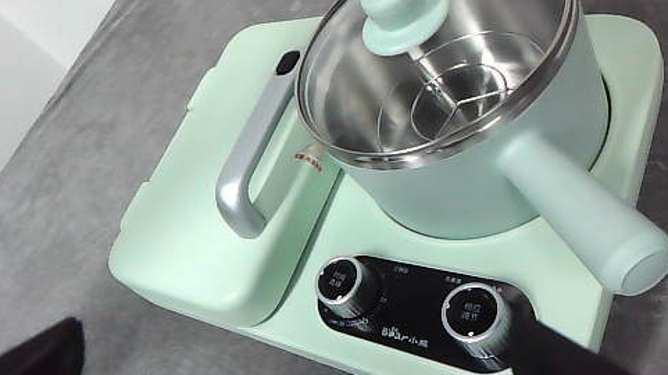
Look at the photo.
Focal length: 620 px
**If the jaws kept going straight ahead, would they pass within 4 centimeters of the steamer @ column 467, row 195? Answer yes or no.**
No

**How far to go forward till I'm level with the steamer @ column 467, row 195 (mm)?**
193

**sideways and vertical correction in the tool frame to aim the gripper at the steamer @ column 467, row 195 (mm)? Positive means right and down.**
87, 49

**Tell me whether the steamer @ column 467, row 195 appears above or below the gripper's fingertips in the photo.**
Above

